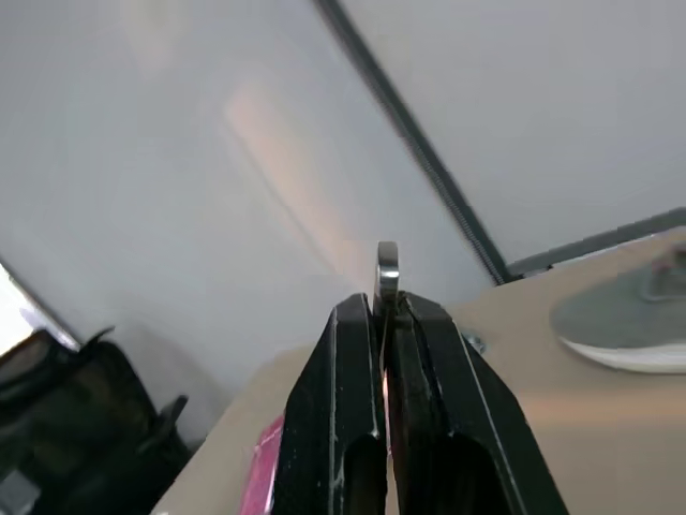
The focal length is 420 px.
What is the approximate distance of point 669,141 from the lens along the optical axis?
1.928 feet

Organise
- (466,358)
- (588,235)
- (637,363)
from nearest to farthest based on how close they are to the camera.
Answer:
(466,358) → (637,363) → (588,235)

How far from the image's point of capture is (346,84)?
2.567 ft

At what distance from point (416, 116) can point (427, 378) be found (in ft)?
2.444

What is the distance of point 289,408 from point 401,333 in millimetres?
25

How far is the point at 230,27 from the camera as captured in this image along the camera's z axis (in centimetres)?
78.9

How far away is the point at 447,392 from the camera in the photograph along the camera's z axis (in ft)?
0.206

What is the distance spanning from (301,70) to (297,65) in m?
0.011

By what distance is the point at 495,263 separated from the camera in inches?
31.26

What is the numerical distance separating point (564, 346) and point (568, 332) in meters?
0.052

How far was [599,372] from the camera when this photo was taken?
39.6cm

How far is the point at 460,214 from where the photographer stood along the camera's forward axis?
2.598 feet

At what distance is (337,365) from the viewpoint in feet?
0.221

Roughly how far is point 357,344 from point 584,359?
0.432m

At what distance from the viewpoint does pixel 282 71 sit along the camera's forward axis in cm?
80.2

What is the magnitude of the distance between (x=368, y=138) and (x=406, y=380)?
2.602 ft

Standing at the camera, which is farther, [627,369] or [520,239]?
[520,239]

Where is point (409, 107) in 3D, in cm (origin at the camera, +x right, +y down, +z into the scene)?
(12.5, -26.5, 74.8)

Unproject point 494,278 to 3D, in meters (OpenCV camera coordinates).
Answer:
(0.300, 0.041, 0.816)

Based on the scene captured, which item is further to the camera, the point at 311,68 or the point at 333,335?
the point at 311,68

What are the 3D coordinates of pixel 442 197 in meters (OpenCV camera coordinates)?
(0.198, -0.114, 0.815)

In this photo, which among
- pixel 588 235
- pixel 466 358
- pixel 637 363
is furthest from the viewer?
pixel 588 235

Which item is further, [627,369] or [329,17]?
[329,17]
